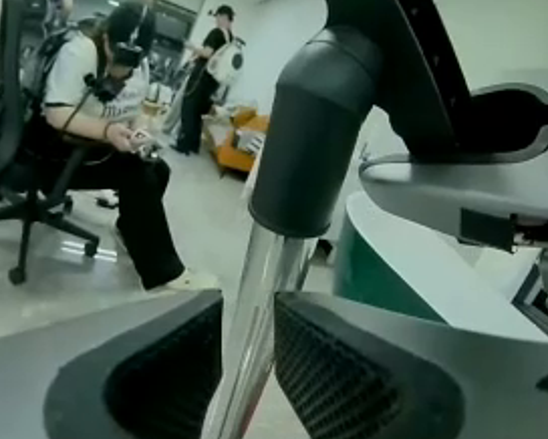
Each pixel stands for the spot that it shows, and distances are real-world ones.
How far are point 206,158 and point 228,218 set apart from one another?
1478mm

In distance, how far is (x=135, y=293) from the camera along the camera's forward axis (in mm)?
1240

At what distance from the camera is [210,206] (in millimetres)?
2370

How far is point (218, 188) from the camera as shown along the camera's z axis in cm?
277.1

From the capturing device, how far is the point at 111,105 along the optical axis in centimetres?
93.4

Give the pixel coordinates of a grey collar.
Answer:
[305, 135]

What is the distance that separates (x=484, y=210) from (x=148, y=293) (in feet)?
4.47

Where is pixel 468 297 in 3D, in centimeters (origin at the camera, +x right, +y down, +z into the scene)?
(84.7, 37.2, 126.3)

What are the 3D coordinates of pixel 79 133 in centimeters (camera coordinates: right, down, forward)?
(-63.2, -25.3, 84.5)

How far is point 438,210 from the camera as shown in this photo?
12.3cm

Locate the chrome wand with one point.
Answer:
(256, 286)

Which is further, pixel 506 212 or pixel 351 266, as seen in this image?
pixel 351 266

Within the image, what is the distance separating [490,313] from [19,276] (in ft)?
6.09

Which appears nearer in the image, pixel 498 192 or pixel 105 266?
pixel 498 192

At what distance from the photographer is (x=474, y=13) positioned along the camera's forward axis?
1.59 metres

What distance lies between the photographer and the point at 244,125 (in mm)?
3758

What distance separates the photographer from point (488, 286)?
1249mm

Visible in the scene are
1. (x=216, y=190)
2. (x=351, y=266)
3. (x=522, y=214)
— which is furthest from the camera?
(x=216, y=190)

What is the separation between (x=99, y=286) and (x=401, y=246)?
1.36m
